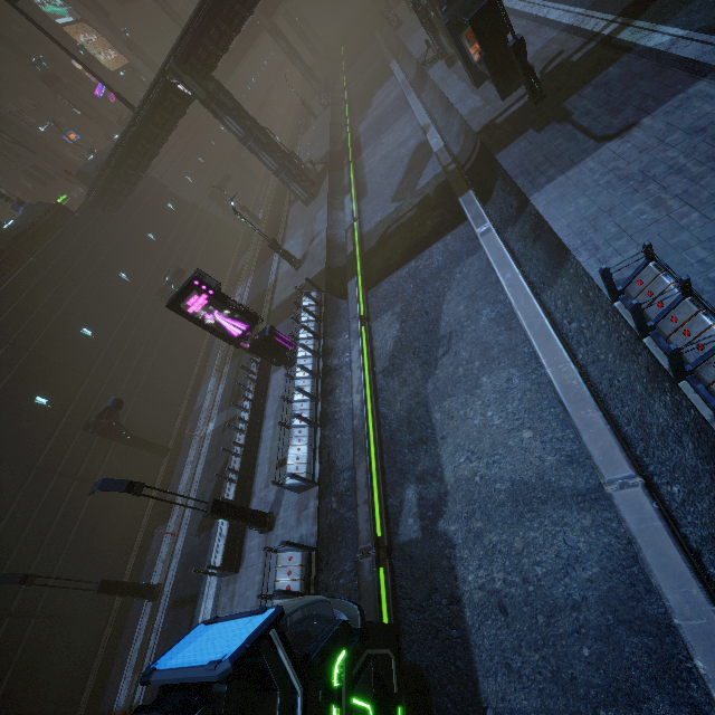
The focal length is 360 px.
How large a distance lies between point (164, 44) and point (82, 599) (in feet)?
327

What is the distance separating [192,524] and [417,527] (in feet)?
38.6

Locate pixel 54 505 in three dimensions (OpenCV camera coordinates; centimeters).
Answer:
(-1530, 747, 1803)

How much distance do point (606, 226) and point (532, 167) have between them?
469cm

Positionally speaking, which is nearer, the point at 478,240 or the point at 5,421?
the point at 478,240

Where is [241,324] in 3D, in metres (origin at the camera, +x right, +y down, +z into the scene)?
(-5.09, -1.45, 15.75)

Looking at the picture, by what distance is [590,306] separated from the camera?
952cm

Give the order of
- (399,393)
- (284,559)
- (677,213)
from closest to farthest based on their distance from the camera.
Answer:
(677,213), (284,559), (399,393)

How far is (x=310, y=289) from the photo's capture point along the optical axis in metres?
20.9

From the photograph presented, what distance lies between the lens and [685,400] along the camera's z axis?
688cm

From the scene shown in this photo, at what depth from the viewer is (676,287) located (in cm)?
673

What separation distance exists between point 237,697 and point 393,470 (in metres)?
7.36

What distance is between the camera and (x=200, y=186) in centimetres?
4119

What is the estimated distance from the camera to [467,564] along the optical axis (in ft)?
29.3

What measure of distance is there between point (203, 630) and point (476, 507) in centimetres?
673

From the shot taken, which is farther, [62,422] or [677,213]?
[62,422]

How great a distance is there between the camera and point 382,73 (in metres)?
39.1

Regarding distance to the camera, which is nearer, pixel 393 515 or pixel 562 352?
pixel 562 352

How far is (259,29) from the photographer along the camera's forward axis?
4703 centimetres

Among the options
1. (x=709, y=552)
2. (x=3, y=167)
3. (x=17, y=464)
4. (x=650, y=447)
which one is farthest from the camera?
(x=3, y=167)

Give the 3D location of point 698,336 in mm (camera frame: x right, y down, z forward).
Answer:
(6310, -382, 6609)

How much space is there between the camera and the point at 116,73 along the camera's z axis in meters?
55.5

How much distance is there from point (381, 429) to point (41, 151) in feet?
134
